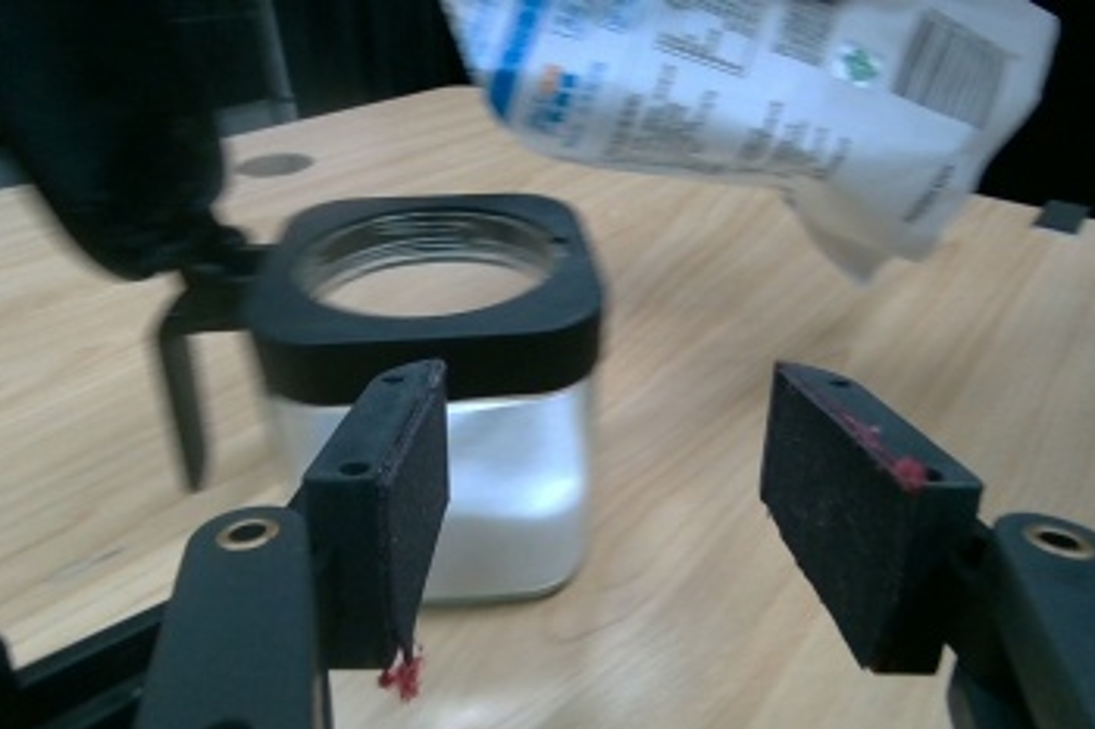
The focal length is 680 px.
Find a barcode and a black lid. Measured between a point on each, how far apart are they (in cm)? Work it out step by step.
Barcode: pixel (949, 79), depth ~ 19.9 cm
Black lid: pixel (514, 348), depth ~ 12.6 cm
Difference across the image ~ 15.0 cm
Depth difference = 19.9 - 12.6 = 7.3 cm
Total distance = sqrt(difference across the image**2 + depth difference**2) = sqrt(15.0**2 + 7.3**2) = 16.7 cm
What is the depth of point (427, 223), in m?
0.175
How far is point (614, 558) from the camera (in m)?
0.185
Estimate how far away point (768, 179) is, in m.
0.208
